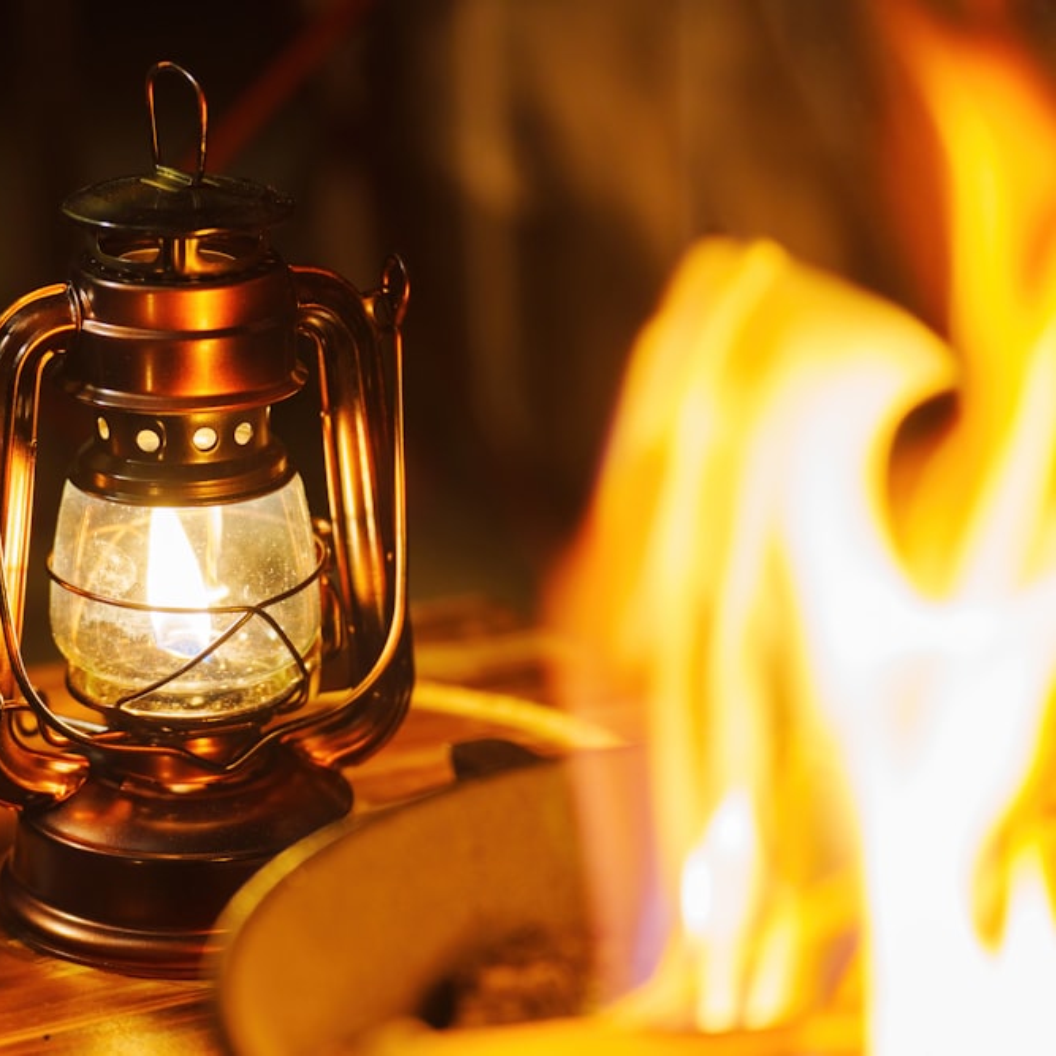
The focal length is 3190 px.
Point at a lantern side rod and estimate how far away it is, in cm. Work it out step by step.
Pixel: (2, 556)
Edges: (2, 798), (21, 300)
Size in the image = √((21 − 2)² + (798 − 300)²) = 498 px
Real size ≈ 13.7 cm
Depth = focal length × real size ÷ size in the image = 3190 × 13.7 ÷ 498 = 87.8 cm
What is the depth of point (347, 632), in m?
0.93
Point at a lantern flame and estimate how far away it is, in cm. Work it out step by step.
Pixel: (178, 588)
Edges: (162, 507), (190, 657)
Size in the image = √((190 − 162)² + (657 − 507)²) = 153 px
Real size ≈ 4.2 cm
Depth = focal length × real size ÷ size in the image = 3190 × 4.2 ÷ 153 = 87.6 cm
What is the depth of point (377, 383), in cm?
89.1
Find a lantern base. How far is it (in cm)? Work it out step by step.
Pixel: (154, 862)
Edges: (2, 922), (350, 789)
Size in the image = √((350 − 2)² + (922 − 789)²) = 373 px
Real size ≈ 10.3 cm
Depth = focal length × real size ÷ size in the image = 3190 × 10.3 ÷ 373 = 88.1 cm
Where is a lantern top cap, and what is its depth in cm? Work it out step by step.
Pixel: (178, 190)
Edges: (68, 197), (290, 200)
Size in the image = √((290 − 68)² + (200 − 197)²) = 222 px
Real size ≈ 5.9 cm
Depth = focal length × real size ÷ size in the image = 3190 × 5.9 ÷ 222 = 84.8 cm
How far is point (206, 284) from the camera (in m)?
0.85
